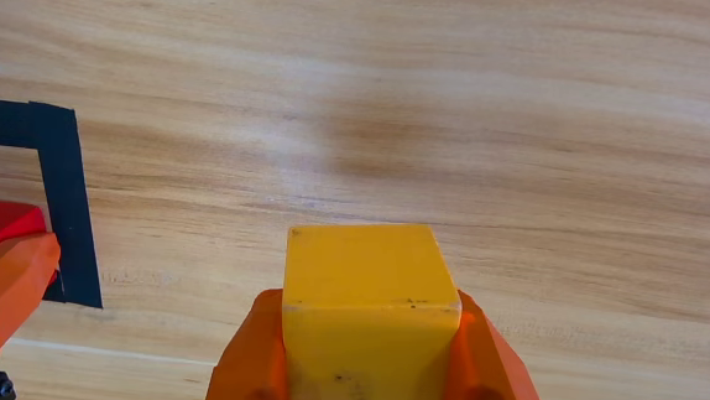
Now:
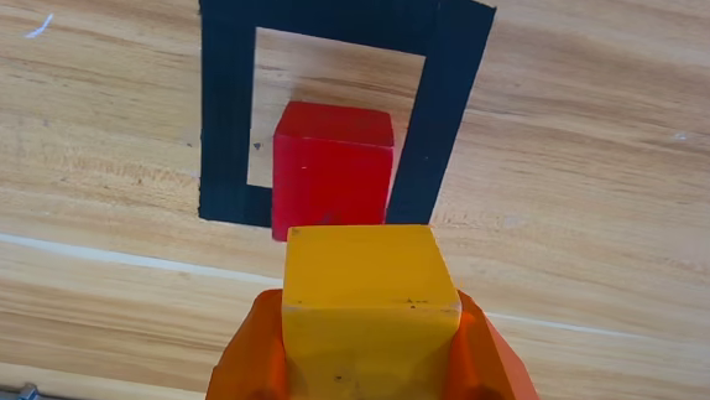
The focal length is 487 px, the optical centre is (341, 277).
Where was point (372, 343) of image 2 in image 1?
moved
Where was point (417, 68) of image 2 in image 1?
[35, 159]
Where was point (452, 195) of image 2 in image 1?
[107, 258]
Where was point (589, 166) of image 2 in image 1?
[207, 228]
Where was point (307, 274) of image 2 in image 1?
moved
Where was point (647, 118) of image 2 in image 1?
[235, 185]
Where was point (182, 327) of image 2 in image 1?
out of view
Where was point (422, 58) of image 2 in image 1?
[36, 151]
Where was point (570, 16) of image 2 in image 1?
[133, 111]
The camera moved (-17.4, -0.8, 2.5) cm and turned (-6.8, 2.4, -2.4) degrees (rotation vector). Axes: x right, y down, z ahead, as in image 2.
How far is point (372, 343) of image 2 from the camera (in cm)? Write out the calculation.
Same point in image 1: it moved, so can't triangulate
Estimated depth ~ 12.1 cm
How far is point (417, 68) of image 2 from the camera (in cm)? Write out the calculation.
Same point in image 1: (35, 159)
Lens distortion: small
Corrected for the turn = (35, 159) rotated by (6.8, -2.4, 2.4) degrees = (0, 77)
Parallax in x = 0 - 417 = -417 px
Pixels from centre = 0 - 341 = -341 px
Depth = (focal length * move right - pixels from centre * move ahead) / parallax = (487 * (-17.4) - (-341) * 2.5) / (-417) = (-8473.8 - (-852.5)) / (-417) = -7621.3 / (-417) = 18.3 cm
